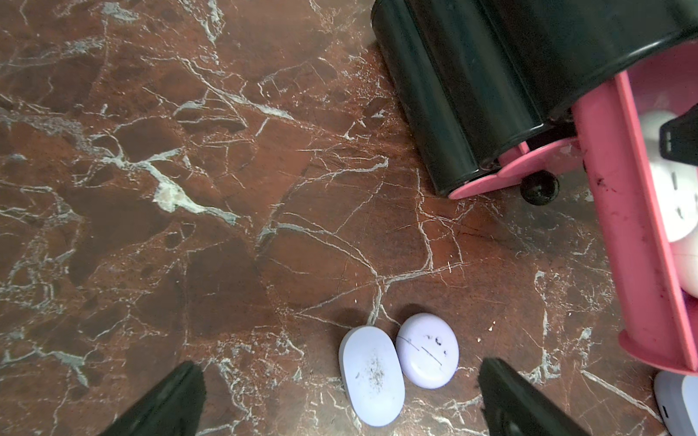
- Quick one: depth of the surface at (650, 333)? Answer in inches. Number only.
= 6.0
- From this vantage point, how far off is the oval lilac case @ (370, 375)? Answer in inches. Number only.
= 8.0
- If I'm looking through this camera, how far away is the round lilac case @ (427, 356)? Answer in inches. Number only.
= 8.7
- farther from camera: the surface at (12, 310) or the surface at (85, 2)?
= surface at (85, 2)
